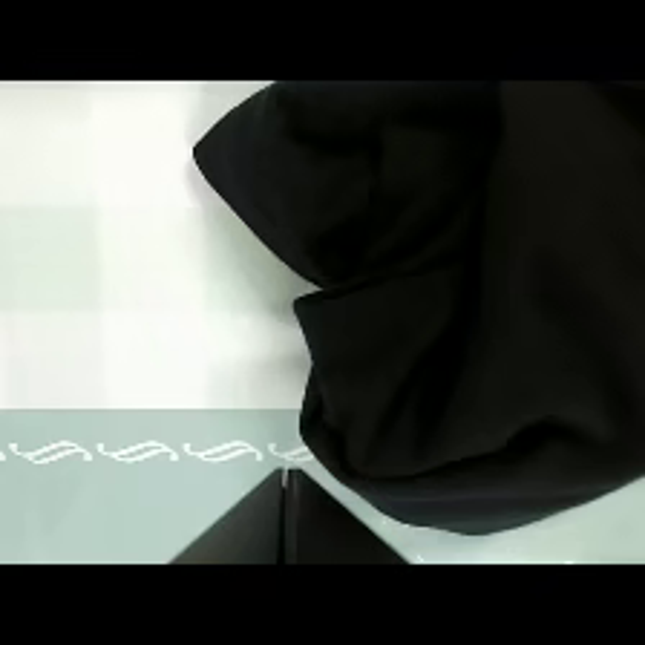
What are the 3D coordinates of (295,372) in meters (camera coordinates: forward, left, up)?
(0.275, -0.006, -0.006)

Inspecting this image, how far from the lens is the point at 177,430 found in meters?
0.278

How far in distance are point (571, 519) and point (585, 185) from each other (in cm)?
15.9

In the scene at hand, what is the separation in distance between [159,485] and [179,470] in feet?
0.037

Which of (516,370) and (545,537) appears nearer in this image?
(516,370)

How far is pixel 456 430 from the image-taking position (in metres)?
0.202

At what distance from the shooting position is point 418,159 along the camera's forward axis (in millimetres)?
217

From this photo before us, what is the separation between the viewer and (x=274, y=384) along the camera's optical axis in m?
0.275

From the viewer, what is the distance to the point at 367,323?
214mm

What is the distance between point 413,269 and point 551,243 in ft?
0.140

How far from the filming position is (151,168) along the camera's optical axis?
248mm

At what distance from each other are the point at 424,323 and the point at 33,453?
172mm

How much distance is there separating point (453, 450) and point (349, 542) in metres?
0.074

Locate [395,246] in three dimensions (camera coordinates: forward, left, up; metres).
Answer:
(0.223, -0.039, 0.038)

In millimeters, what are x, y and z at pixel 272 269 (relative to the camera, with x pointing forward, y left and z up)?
(261, 3, 35)

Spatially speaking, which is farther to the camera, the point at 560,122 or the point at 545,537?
the point at 545,537

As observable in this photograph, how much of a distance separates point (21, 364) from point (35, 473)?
5.0cm

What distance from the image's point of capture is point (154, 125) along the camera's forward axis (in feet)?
0.799

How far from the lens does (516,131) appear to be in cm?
20.4

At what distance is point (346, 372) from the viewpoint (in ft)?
0.702
